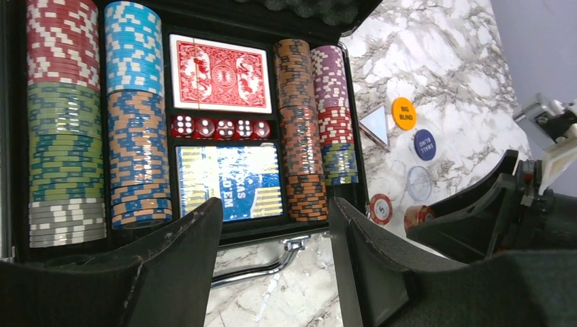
- TCP approach distance the dice @ (183, 122): 0.100m
- nearest fingertip candidate the red chip @ (381, 207) vs the orange button: The red chip
- the dice @ (183, 122) side-to-side offset from the gripper axis: Left 0.080m
